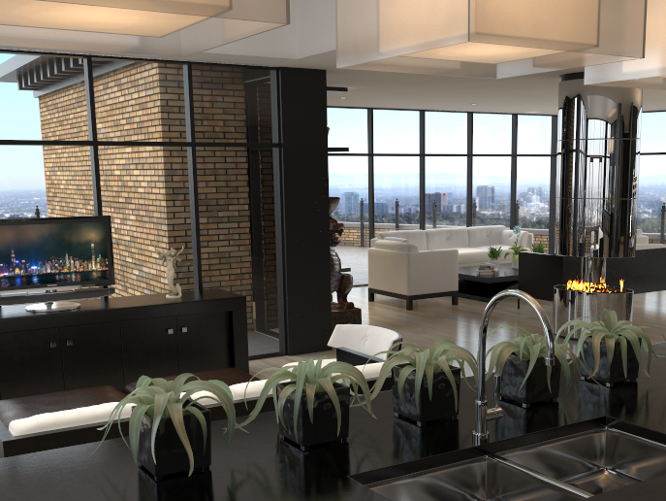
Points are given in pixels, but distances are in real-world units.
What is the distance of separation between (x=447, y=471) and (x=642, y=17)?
1208 mm

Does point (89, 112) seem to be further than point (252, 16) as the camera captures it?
Yes

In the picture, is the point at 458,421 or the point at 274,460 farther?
the point at 458,421

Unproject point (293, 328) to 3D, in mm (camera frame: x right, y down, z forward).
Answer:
(-388, 768, 8409)

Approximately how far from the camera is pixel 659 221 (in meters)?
14.4

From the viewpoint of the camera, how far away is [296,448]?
2.22m

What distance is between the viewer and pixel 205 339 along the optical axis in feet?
24.0

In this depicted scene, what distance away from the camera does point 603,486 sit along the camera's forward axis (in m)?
2.36

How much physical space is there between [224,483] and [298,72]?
6.66 metres

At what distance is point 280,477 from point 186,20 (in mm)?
1027

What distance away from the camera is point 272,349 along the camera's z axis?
27.7 feet

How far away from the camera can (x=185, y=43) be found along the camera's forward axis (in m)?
2.04

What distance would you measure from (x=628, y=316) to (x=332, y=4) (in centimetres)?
432

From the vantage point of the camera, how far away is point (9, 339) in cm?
654

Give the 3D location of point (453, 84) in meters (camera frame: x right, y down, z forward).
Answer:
(1.38, -1.87, 9.90)

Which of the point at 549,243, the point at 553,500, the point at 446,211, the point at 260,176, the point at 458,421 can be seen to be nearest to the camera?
the point at 553,500

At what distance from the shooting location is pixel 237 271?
8.19 m

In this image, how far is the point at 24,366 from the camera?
21.7ft

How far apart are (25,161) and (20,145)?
0.13 metres

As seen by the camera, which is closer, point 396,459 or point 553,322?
point 396,459

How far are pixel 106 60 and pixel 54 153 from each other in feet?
2.94

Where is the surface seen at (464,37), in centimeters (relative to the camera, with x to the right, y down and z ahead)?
(28, -44, 182)

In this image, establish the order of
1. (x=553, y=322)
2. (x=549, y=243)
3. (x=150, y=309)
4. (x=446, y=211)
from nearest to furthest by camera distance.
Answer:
(x=150, y=309), (x=553, y=322), (x=446, y=211), (x=549, y=243)
